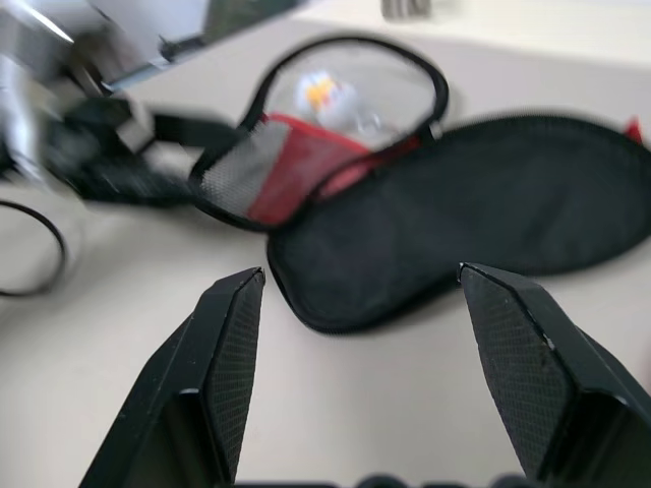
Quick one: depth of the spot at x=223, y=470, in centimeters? 6.7
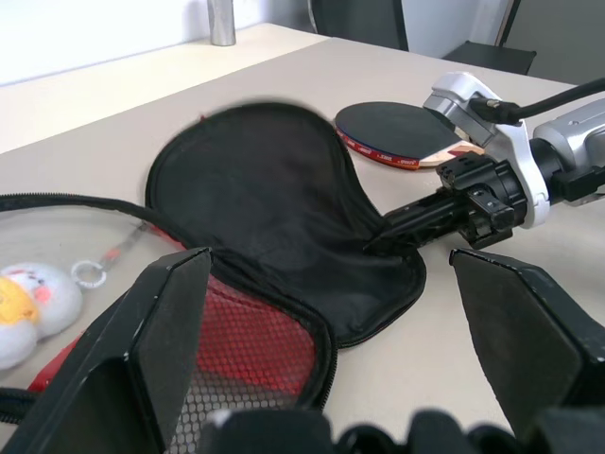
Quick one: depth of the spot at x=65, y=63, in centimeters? 58.3
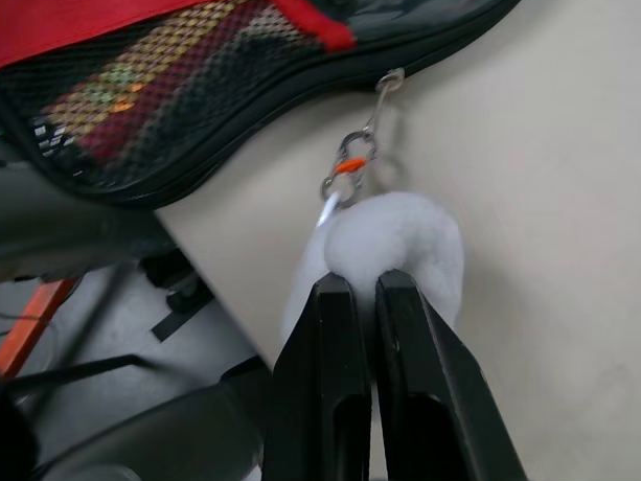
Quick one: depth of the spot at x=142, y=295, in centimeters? 96.8
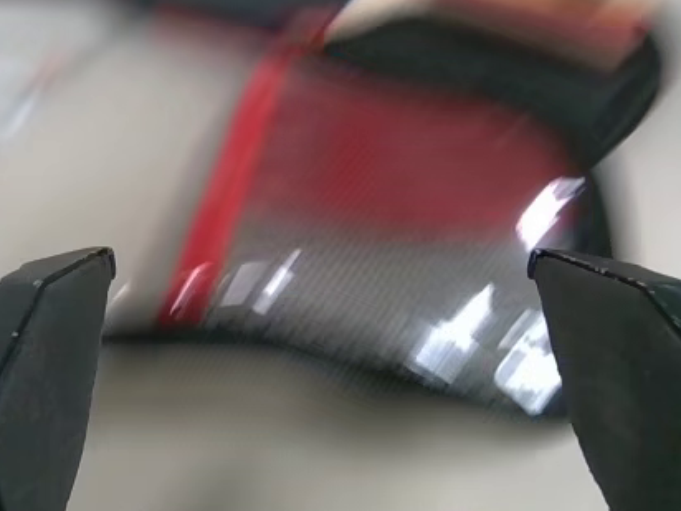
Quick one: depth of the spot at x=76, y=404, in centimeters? 8.0
